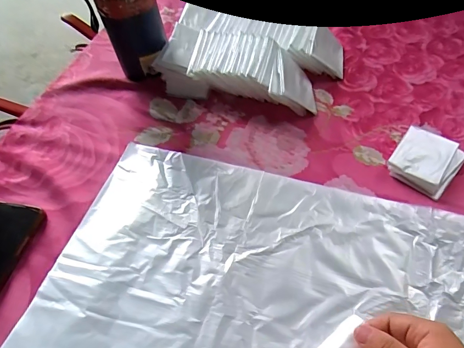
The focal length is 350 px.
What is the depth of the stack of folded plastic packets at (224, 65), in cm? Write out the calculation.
Edge pixels: (153, 62), (312, 86)
Actual span ≈ 23.0 cm
Span in pixels = √((312 − 153)² + (86 − 62)²) = 161 px
Depth = focal length × actual span ÷ span in pixels = 350 × 23.0 ÷ 161 = 50.0 cm
